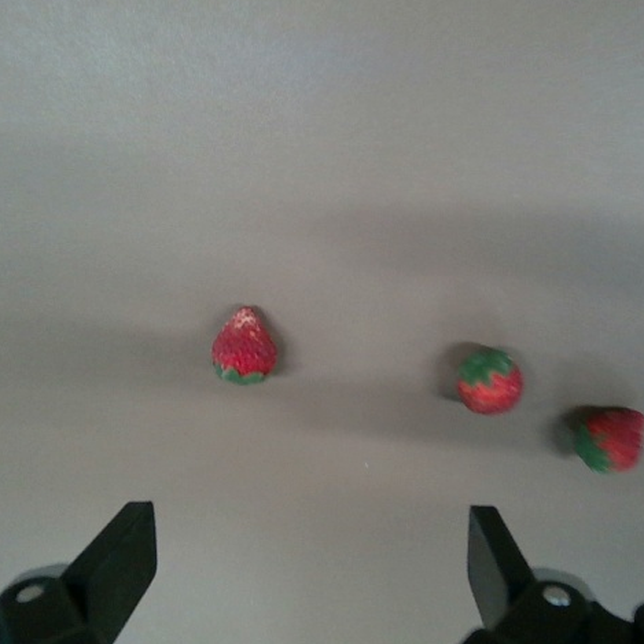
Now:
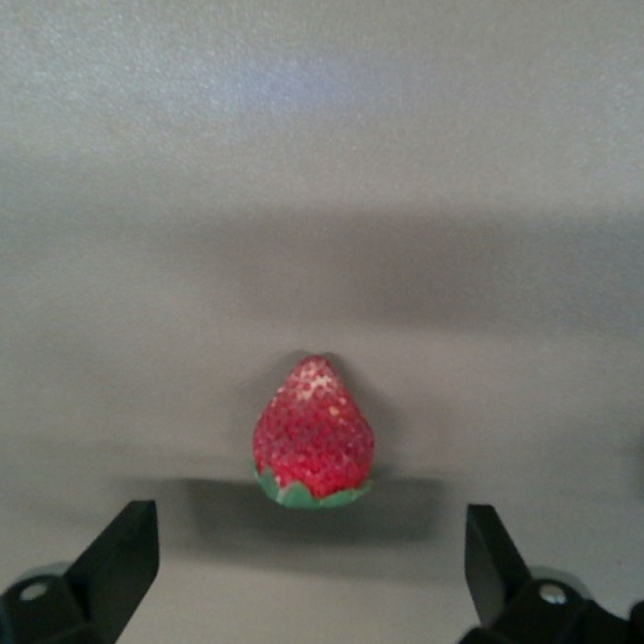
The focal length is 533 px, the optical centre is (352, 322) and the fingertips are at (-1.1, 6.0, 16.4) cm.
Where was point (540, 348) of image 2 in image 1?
[371, 307]
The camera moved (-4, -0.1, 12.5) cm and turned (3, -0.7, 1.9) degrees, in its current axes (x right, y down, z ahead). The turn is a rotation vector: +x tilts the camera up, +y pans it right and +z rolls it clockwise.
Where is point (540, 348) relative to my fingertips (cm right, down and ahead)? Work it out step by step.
In image 1: (371, 307)
Lens distortion: small
Corrected for the turn = (371, 307) rotated by (-3, 0.7, -1.9) degrees = (377, 334)
Disparity in x = 377 − 540 = -163 px
Pixels from centre = 377 − 352 = 25 px
Depth = (focal length × move right − pixels from centre × move ahead) ÷ disparity = (533 × (-4) − 25 × 12.5) ÷ (-163) = (-2132 − 312.5) ÷ (-163) = -2444.5 ÷ (-163) = 15.0 cm
Right of the camera = (x − centre x) × depth ÷ focal length = (540 − 352) × 15.0 ÷ 533 = 5.3 cm
Down from the camera = (y − centre y) × depth ÷ focal length = (348 − 322) × 15.0 ÷ 533 = 0.7 cm
From the fingertips = (right, down, depth) − fingertips = (5.3, 0.7, 15.0) − (-1.1, 6.0, 16.4) = (6.4, -5.3, -1.4) cm
Between the fingers? no
